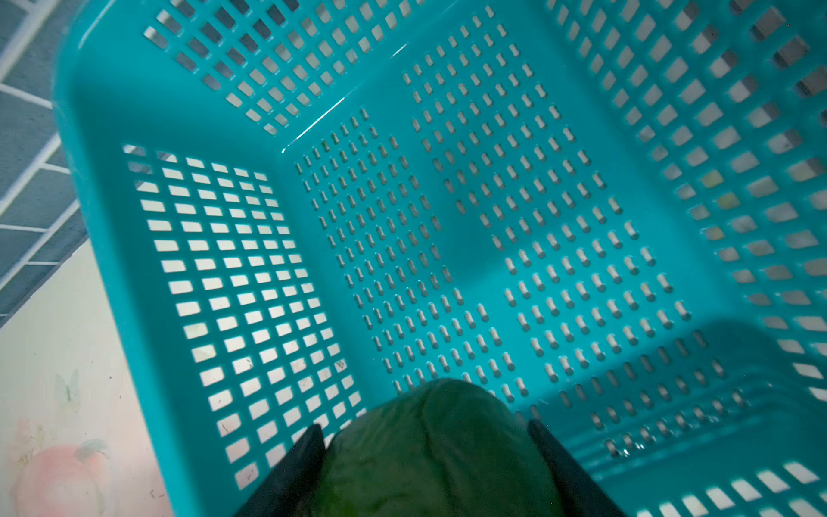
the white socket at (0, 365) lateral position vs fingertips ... Not found.
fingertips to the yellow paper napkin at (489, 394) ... Not in frame.
dark green fruit position in the image ... (430, 447)
